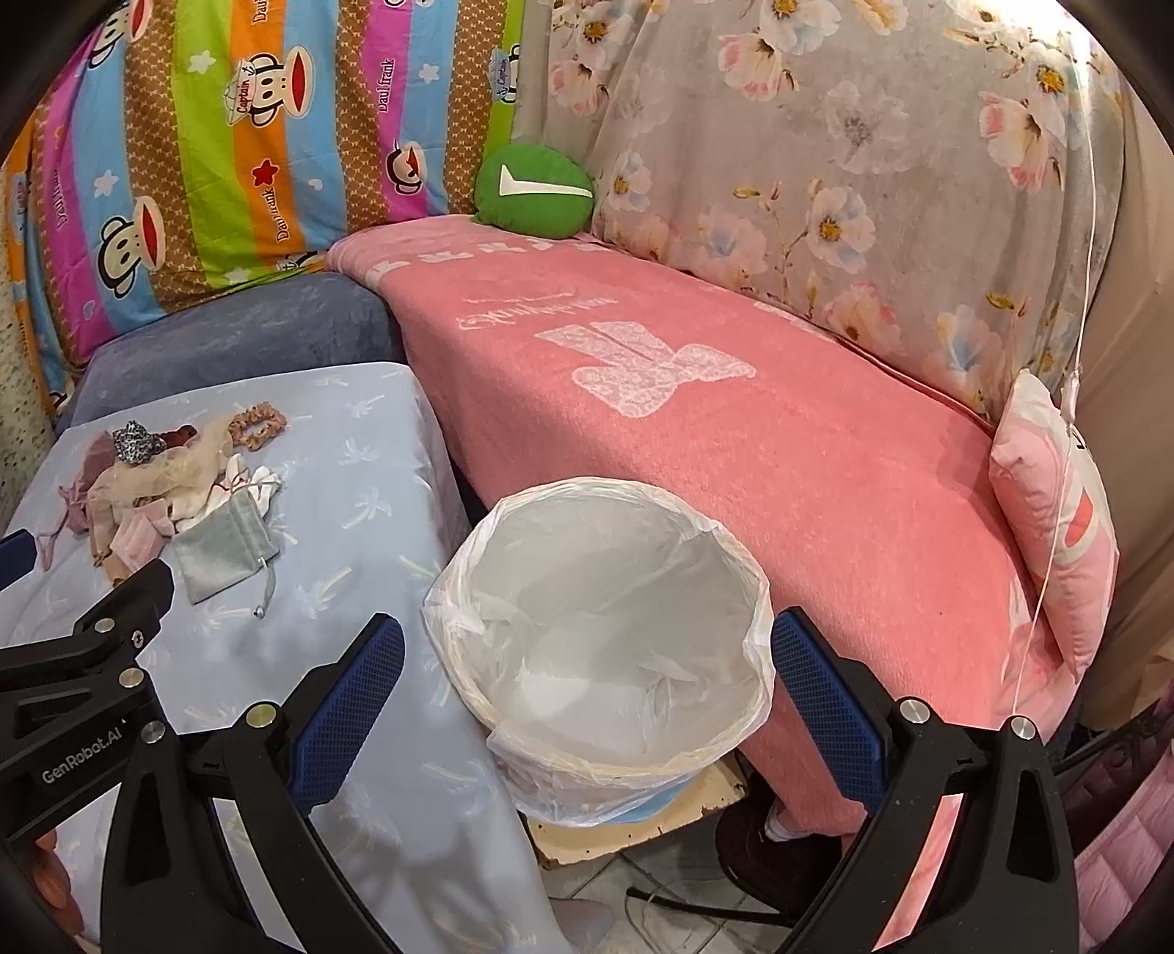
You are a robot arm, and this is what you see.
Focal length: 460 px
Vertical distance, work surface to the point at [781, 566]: 3 centimeters.
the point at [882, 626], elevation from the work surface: 3 centimeters.
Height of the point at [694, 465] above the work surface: 4 centimeters.
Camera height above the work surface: 28 centimeters.
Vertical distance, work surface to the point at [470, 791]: 0 centimeters.
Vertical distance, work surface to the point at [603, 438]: 3 centimeters.
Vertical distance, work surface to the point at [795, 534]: 4 centimeters.
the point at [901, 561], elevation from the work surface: 4 centimeters.
